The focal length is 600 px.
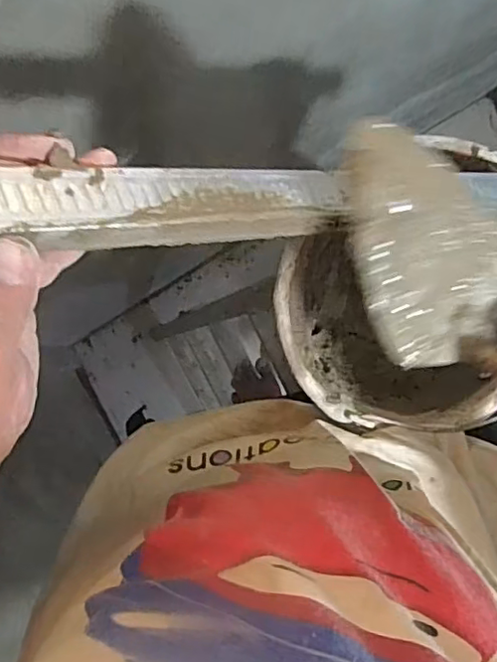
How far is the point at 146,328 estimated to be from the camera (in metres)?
2.38

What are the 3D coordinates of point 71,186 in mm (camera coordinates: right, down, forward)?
(-76, -60, 280)

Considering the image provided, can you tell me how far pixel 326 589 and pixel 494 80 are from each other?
234.8 centimetres

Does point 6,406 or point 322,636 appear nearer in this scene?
point 322,636

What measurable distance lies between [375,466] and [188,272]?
1915 mm

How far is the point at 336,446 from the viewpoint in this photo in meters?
0.43

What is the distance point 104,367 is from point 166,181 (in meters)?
2.16

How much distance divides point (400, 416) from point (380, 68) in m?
0.86

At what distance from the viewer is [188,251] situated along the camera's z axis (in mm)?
2329

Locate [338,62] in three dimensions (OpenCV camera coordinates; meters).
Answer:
(0.149, -0.424, 1.039)

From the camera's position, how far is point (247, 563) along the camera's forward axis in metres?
0.27

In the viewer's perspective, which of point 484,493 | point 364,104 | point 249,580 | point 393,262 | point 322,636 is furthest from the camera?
point 364,104

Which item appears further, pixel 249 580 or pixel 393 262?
pixel 393 262

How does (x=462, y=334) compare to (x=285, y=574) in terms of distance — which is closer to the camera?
(x=285, y=574)

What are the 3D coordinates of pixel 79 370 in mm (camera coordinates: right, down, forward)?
(-651, 164, 2384)

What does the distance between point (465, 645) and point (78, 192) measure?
25.9 centimetres

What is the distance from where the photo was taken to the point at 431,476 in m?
0.49

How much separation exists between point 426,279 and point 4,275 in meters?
0.21

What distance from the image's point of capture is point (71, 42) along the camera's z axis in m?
0.59

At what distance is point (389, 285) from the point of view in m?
0.32

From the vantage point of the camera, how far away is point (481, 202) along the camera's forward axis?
45.1 centimetres

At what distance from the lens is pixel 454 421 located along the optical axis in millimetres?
523

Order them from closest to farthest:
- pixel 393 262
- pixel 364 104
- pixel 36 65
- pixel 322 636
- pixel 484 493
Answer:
1. pixel 322 636
2. pixel 393 262
3. pixel 484 493
4. pixel 36 65
5. pixel 364 104
